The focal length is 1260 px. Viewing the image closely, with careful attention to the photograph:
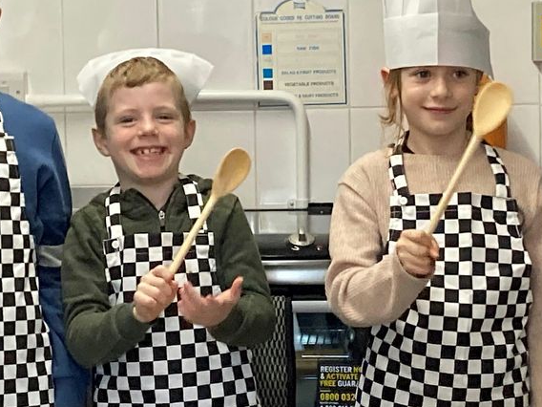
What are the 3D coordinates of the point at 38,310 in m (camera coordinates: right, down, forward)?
(-0.30, 0.14, 1.60)

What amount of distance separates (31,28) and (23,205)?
0.98 meters

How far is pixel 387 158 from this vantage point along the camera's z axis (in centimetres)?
168

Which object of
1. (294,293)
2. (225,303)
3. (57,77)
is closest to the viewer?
(225,303)

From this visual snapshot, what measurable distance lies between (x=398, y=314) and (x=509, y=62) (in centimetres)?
110

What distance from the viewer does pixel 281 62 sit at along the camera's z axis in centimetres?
250

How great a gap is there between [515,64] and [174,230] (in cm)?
112

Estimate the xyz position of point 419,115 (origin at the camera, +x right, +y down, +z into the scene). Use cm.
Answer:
(19, -12, 164)

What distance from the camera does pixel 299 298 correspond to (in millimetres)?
1997

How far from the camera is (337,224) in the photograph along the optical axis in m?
1.65

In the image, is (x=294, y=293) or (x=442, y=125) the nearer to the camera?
(x=442, y=125)

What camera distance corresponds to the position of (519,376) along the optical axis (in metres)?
1.63

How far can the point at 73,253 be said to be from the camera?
160 centimetres

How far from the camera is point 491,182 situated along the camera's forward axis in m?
1.66

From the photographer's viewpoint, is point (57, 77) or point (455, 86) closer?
point (455, 86)

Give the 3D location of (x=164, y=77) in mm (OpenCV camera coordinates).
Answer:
(-137, -161, 1615)

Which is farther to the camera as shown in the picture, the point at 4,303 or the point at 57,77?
the point at 57,77

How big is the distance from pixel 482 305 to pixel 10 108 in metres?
0.66

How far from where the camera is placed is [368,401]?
165 centimetres

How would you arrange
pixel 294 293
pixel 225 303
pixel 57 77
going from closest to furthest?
1. pixel 225 303
2. pixel 294 293
3. pixel 57 77

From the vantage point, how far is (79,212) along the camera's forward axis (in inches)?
64.4

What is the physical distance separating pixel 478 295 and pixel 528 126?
100 cm

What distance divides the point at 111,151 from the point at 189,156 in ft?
2.96
